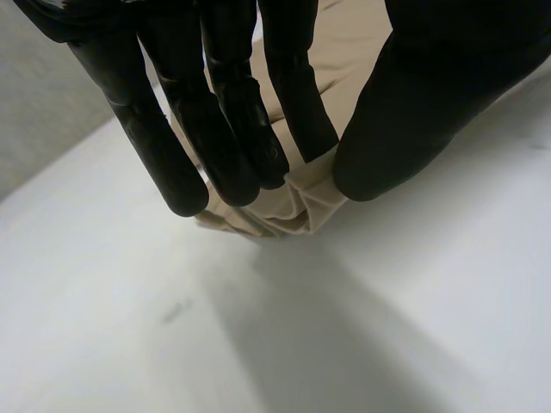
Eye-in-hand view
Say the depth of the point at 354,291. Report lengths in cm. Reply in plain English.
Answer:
Depth: 21.1 centimeters.
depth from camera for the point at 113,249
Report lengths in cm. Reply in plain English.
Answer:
Around 35.2 centimeters.
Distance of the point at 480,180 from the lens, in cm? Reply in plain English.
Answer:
22.8 centimeters.
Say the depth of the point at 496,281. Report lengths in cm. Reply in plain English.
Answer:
It's about 18.4 centimeters away.
